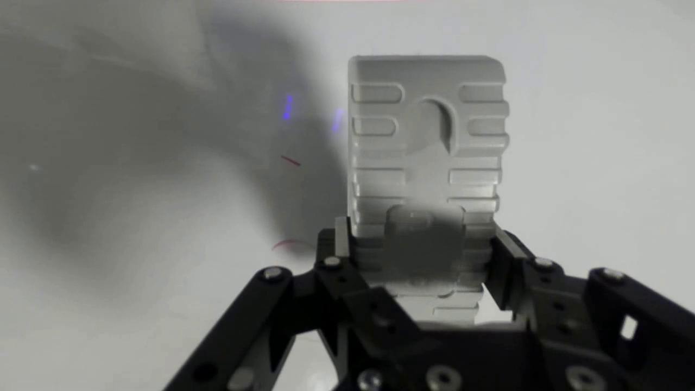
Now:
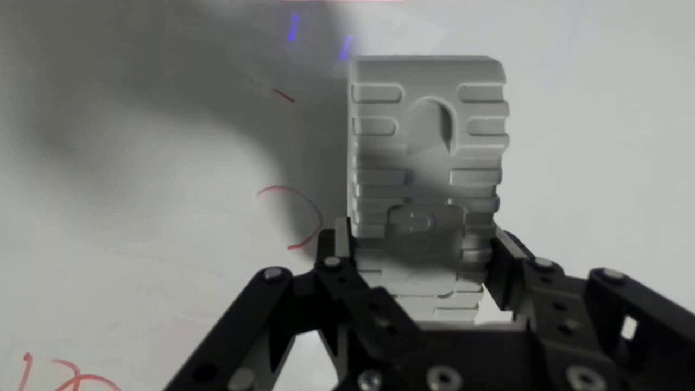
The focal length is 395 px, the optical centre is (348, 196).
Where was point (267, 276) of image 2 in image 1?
on the gripper
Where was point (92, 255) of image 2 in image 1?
[125, 320]
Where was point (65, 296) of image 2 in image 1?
[100, 362]
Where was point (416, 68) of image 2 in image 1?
moved
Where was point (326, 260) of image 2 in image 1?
on the gripper
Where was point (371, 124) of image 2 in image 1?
moved
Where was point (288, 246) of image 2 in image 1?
hidden
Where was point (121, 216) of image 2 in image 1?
[153, 280]
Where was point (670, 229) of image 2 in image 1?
[661, 256]
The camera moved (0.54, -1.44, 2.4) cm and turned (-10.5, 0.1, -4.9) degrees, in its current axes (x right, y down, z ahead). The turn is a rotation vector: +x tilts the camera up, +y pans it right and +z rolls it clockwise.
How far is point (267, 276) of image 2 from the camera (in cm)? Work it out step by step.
Same point in image 1: it moves with the camera, so can't triangulate
Depth ~ 11.5 cm
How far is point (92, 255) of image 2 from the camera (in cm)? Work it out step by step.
Same point in image 1: (125, 320)
Lens distortion: small
Without the rotation = (125, 320) rotated by (10.5, -0.1, 4.9) degrees = (125, 226)
Parallax in x = 125 - 92 = 33 px
Pixels from centre = 125 - 348 = -223 px
Depth = (focal length * move right - pixels from centre * move ahead) / parallax = (395 * 0.54 - (-223) * 2.4) / 33 = (213.3 - (-535.2)) / 33 = 748.5 / 33 = 22.7 cm
